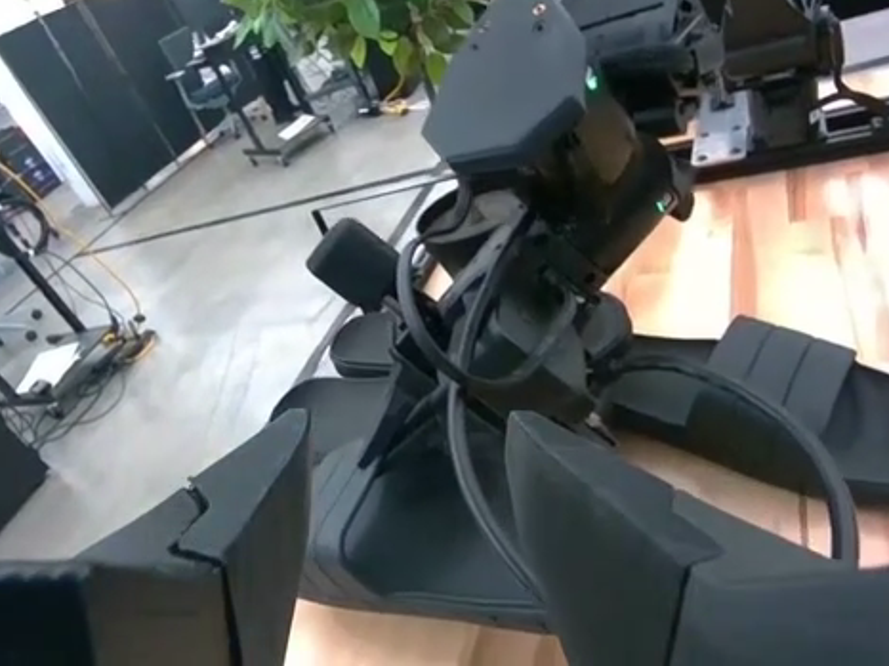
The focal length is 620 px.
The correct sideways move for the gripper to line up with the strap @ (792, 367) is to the right.
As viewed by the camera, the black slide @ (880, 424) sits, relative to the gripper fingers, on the right.
